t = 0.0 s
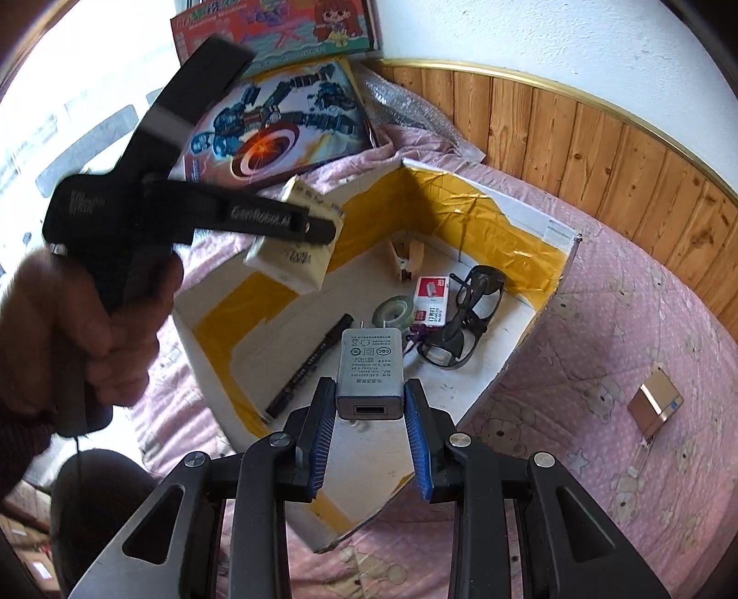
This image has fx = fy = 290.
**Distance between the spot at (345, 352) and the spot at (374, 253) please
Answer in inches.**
Around 10.1 in, point to point.

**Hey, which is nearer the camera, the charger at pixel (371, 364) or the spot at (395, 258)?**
The charger at pixel (371, 364) is in front.

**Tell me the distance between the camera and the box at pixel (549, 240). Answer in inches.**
Close to 9.1 in.

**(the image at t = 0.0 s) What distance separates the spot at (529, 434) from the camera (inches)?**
Looks like 8.3 in.

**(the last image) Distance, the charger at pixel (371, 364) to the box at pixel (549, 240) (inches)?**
Close to 8.8 in.

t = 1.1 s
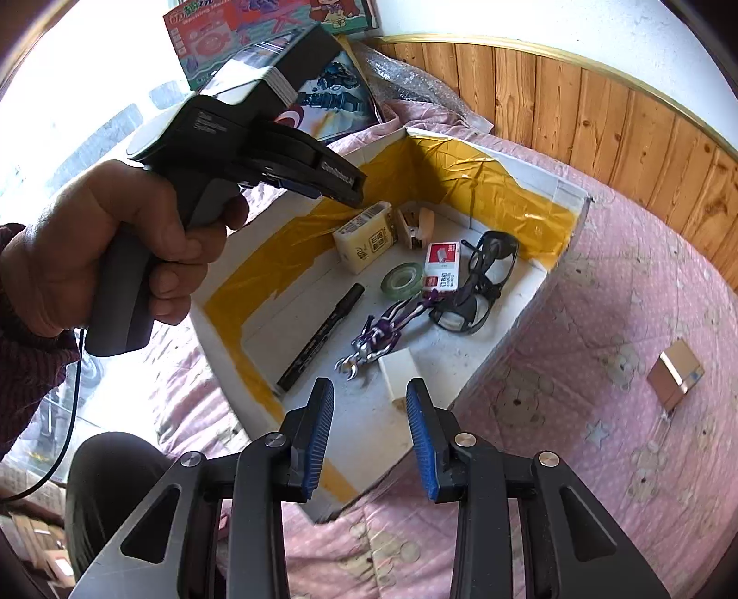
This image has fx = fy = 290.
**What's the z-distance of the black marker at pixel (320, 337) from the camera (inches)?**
It's 10.8 in away.

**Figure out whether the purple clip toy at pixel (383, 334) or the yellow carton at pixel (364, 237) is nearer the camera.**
Pretty sure it's the purple clip toy.

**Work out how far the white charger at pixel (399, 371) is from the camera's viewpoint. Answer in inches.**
Estimated at 9.1 in.

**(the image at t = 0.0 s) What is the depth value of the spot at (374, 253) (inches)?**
I'd say 14.5 in.

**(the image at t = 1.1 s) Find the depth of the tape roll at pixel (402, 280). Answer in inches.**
Depth: 11.5 in.

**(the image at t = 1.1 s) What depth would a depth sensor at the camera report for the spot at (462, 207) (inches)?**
12.7 in.

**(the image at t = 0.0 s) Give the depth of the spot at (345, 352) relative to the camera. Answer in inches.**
5.0 in from the camera.

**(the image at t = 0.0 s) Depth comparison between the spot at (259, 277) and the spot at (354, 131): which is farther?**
I'd go with the spot at (354, 131).

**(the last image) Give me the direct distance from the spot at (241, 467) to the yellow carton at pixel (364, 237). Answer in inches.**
About 10.5 in.

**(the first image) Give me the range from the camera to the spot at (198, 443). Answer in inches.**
Around 9.2 in.

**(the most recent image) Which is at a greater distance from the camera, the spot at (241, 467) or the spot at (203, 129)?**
My answer is the spot at (203, 129).

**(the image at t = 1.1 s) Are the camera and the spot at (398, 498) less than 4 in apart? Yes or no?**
No

